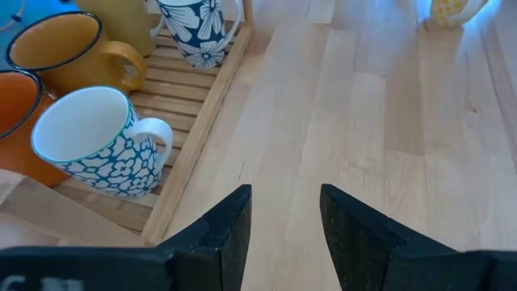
Question: How far are the tips of the gripper jaws from the handle at column 117, row 48?
(A) 31.6 cm (B) 19.9 cm
Answer: (A)

Question: Along the approach direction, how far must the gripper still advance to reach the amber mug at column 61, row 48?
(A) 14.7 cm (B) 27.1 cm (C) 8.0 cm (D) 49.7 cm
Answer: (B)

Question: which way in the cam pic up or down so the jaws face the amber mug at column 61, row 48
(A) up (B) down
Answer: (A)

Question: The orange mug at column 27, row 87: still ahead of the fingertips after they advance 36 cm in the direction they face?
(A) Yes (B) No
Answer: (B)

